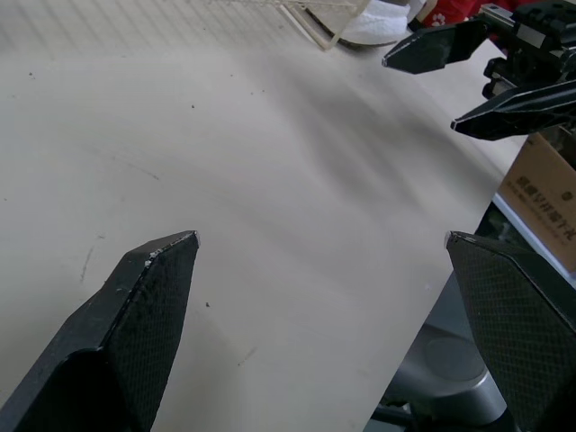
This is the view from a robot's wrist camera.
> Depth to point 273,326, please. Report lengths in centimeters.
12.4
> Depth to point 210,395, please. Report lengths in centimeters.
10.2
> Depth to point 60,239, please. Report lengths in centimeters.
10.4
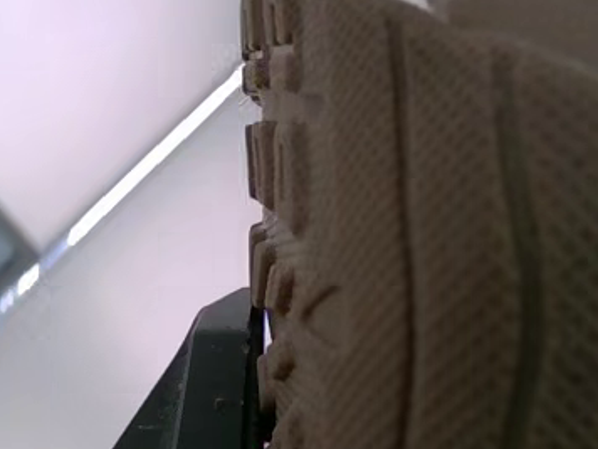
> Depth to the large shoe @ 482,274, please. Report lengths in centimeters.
5.2
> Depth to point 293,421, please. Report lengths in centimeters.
6.1
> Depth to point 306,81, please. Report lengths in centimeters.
6.7
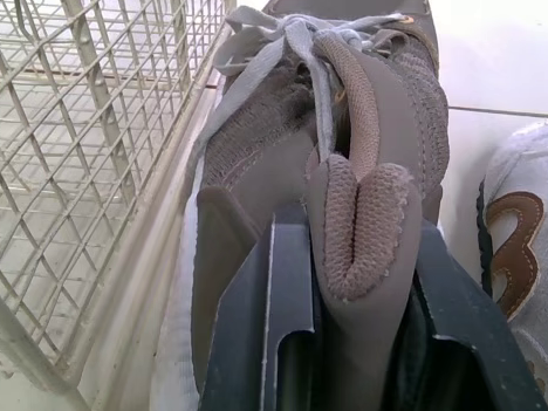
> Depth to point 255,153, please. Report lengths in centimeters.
11.4
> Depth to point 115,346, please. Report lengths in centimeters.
15.6
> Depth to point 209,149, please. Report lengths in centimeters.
12.2
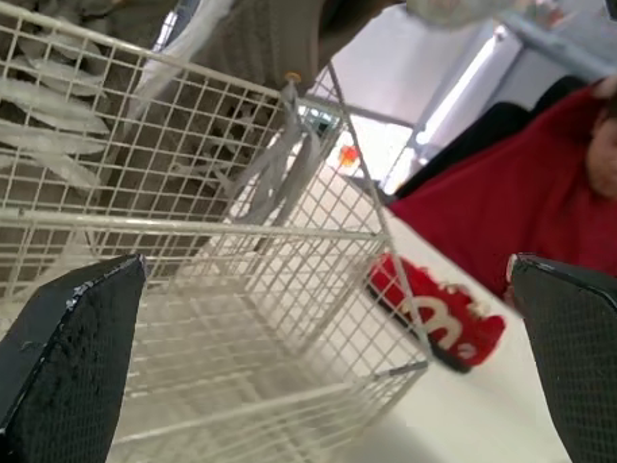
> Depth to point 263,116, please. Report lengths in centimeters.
26.8
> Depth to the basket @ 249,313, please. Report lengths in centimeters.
39.7
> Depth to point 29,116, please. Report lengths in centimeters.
19.9
